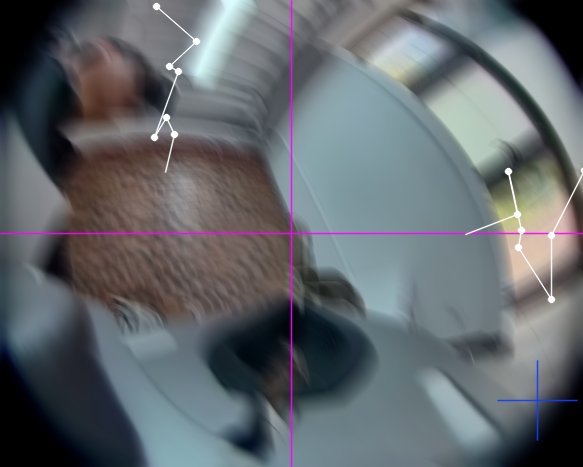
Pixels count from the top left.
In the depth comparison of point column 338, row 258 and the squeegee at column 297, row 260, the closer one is the squeegee at column 297, row 260.
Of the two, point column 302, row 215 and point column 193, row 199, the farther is point column 302, row 215.
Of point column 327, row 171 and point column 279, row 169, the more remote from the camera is point column 279, row 169.
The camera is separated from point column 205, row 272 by 79.3cm.
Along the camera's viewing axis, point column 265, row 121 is 151.0cm out.
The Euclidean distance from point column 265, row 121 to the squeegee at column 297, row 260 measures 201.5cm.
